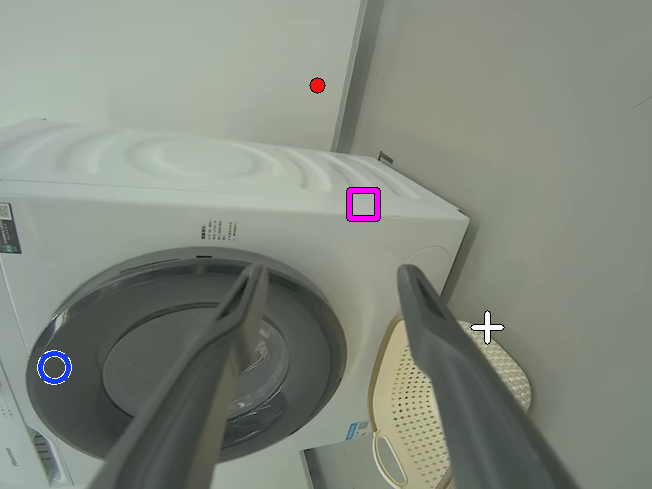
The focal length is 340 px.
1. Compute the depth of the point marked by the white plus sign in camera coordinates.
21.5 inches.
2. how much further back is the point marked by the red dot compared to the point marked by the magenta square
15.9 inches.
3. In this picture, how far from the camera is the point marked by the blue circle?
15.9 inches.
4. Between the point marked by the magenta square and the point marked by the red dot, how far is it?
21.7 inches.
